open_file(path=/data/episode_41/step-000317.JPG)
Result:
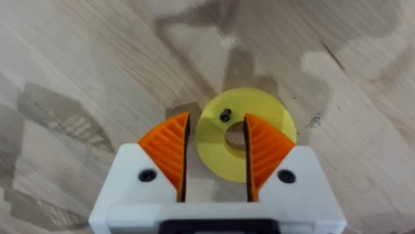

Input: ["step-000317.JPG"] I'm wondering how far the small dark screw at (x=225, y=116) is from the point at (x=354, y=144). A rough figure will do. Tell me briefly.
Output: Best guess: 0.13 meters.
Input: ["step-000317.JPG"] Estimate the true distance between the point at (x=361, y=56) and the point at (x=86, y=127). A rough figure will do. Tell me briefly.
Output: Around 0.27 meters.
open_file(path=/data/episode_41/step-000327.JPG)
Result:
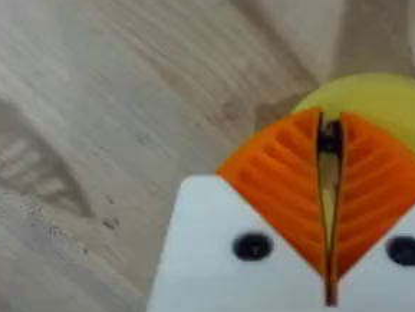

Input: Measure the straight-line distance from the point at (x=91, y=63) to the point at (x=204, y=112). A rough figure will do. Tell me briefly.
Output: 0.05 meters or so.
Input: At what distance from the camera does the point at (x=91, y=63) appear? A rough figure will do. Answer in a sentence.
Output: It's 0.24 meters away.
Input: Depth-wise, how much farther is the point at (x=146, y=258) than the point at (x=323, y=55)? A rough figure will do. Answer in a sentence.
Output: The point at (x=146, y=258) is 0.06 meters farther back.
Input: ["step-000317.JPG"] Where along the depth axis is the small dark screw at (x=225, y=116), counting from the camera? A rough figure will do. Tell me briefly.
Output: Roughly 0.20 meters.
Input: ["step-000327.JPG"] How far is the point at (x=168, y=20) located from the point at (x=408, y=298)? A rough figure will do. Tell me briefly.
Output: Around 0.15 meters, point to point.
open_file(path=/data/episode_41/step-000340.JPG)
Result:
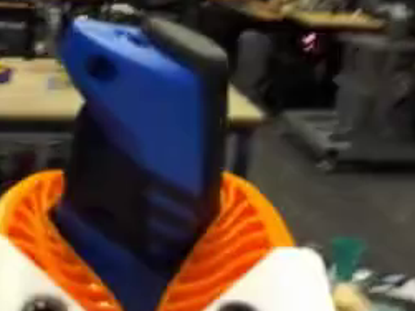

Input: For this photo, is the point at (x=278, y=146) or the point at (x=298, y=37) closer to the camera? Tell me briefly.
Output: Should be the point at (x=278, y=146).
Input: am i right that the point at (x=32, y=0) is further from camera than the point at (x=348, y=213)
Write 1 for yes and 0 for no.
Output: 1
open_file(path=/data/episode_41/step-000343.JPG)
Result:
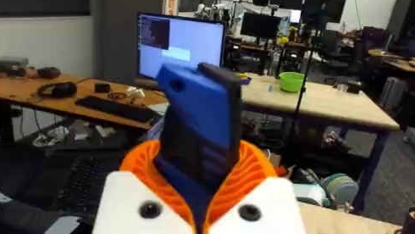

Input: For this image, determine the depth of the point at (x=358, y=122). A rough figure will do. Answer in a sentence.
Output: It's about 2.14 meters away.
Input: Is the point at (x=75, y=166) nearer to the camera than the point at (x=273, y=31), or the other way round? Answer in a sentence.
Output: The point at (x=75, y=166) is in front.
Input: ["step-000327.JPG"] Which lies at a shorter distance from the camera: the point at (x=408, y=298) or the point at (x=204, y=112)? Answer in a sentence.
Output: That would be the point at (x=408, y=298).
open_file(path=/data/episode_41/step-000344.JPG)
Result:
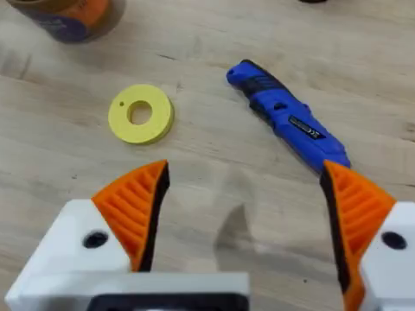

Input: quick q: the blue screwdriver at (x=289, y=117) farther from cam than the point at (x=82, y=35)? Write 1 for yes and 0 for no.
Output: 0
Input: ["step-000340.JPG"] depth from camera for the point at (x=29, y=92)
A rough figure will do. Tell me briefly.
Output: Maybe 2.46 meters.
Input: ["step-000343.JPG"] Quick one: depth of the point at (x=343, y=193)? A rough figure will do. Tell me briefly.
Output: About 1.11 meters.
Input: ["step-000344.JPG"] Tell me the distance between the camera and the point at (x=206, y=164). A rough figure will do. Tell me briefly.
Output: Estimated at 0.44 meters.
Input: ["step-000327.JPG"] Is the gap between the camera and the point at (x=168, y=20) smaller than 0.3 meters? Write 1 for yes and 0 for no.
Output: 1
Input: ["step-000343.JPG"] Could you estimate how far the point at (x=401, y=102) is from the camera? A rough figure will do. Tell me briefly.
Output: Close to 4.66 meters.
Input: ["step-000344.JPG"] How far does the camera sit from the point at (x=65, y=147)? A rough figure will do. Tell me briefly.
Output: 0.48 meters from the camera.
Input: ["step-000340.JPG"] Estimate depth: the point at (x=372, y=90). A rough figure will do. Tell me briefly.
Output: 4.19 meters or so.
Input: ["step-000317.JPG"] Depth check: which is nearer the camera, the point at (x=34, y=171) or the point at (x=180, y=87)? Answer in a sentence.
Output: I'd say the point at (x=180, y=87).
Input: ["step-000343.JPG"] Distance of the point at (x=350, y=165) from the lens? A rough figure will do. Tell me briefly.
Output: 2.18 meters or so.
